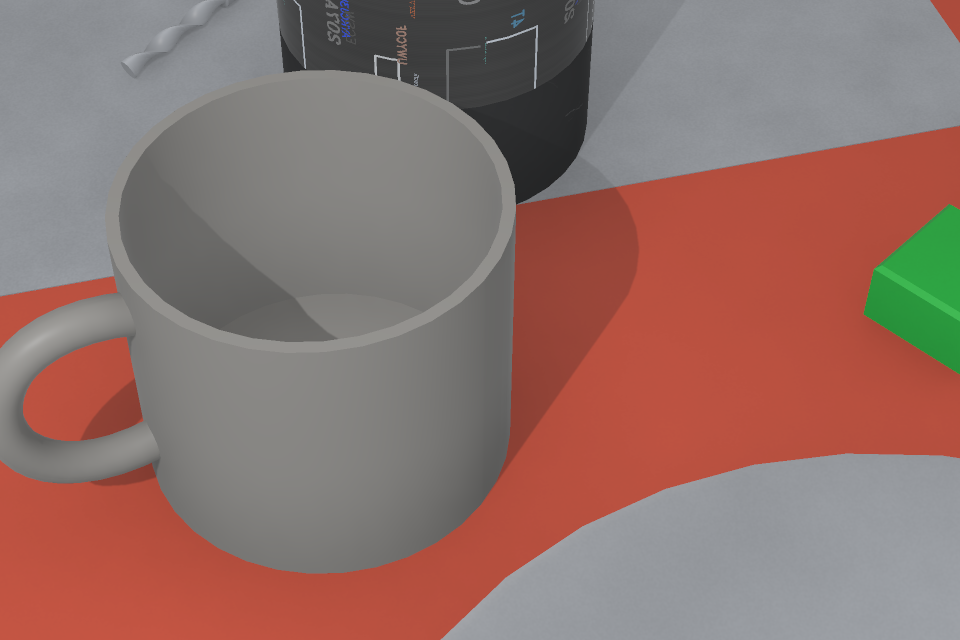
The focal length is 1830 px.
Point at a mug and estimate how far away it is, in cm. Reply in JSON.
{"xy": [300, 259], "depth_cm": 47.5}
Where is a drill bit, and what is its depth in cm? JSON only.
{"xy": [172, 35], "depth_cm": 55.9}
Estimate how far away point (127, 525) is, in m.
0.439
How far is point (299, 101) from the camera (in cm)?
43.7
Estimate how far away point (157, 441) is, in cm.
42.6
